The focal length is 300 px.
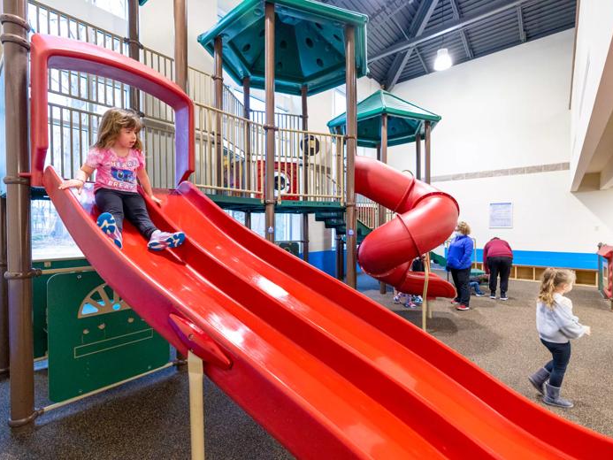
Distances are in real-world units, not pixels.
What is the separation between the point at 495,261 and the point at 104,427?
21.2ft

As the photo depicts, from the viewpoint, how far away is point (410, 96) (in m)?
11.1

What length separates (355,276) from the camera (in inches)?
160

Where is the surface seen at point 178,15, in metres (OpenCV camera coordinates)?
(-1.31, -2.21, 3.14)

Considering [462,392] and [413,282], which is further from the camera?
[413,282]

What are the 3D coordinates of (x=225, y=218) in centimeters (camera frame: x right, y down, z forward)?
(-69, -10, 261)

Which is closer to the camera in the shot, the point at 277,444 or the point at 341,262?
the point at 277,444

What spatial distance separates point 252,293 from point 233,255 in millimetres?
627

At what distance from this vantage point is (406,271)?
158 inches

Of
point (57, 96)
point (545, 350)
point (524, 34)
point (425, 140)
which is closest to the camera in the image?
point (545, 350)

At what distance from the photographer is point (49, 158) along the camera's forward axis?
3410 mm

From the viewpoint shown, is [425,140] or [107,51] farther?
[425,140]

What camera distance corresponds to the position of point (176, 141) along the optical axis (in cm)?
281

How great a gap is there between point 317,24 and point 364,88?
7303mm

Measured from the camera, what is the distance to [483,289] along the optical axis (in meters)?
7.08

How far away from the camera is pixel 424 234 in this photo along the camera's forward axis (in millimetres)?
3183

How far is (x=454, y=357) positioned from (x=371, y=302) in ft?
1.88

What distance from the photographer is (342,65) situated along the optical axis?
16.4 ft

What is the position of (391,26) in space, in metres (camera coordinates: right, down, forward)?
(2.55, -6.07, 8.92)

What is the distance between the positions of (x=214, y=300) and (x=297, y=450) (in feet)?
3.04

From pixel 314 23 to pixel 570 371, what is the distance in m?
5.14

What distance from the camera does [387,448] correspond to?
3.99ft

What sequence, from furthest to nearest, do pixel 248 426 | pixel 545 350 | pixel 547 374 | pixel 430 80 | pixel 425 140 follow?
pixel 430 80 → pixel 425 140 → pixel 545 350 → pixel 547 374 → pixel 248 426
